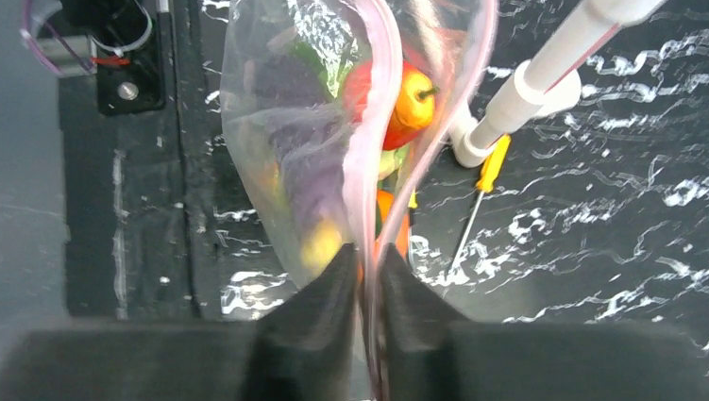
The camera sees point (x=585, y=249) at a depth of 17 inches.
Out of point (x=322, y=301) and point (x=497, y=150), closest to the camera is point (x=322, y=301).
Of point (x=548, y=86) and point (x=176, y=54), the one in front from the camera's view is point (x=548, y=86).
In the real scene, point (x=322, y=301) and point (x=548, y=86) are separated by 10 inches, point to point.
Point (x=546, y=275) has a depth from the camera of 17 inches.
The distance from the camera to point (x=205, y=78) is 19 inches.
The vector from point (x=176, y=54) to point (x=497, y=150) has a length of 15 inches.
